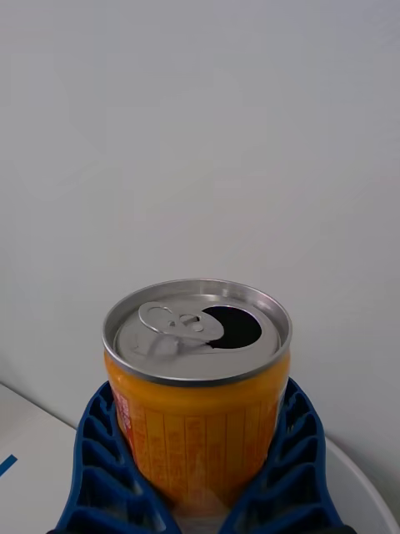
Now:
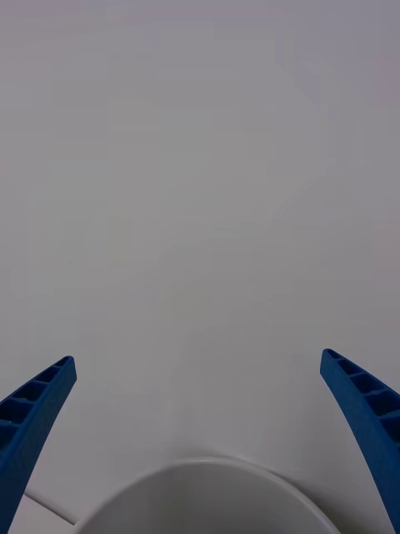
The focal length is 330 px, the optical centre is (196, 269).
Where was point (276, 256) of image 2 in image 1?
[324, 210]
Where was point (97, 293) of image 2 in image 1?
[128, 247]
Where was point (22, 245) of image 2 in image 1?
[49, 198]
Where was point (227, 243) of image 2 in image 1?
[268, 195]
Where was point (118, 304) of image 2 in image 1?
[150, 258]
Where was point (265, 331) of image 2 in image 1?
[306, 290]
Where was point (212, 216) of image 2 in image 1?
[251, 165]
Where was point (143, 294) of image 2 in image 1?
[176, 249]
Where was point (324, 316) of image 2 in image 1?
[375, 276]
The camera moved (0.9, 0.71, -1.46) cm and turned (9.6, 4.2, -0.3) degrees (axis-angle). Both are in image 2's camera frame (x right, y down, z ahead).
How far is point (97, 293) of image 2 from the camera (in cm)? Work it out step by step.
Same point in image 1: (128, 247)
Lens distortion: small
Corrected for the turn = (128, 247) rotated by (-9.6, -4.2, 0.3) degrees = (102, 302)
Disparity in y = 302 - 293 = 9 px, too small to triangulate
Depth by eye ≈ 31.0 cm
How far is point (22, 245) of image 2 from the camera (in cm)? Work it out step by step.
Same point in image 1: (49, 198)
Lens distortion: small
Corrected for the turn = (49, 198) rotated by (-9.6, -4.2, 0.3) degrees = (23, 252)
Disparity in y = 252 - 245 = 7 px, too small to triangulate
Depth by eye ≈ 34.6 cm
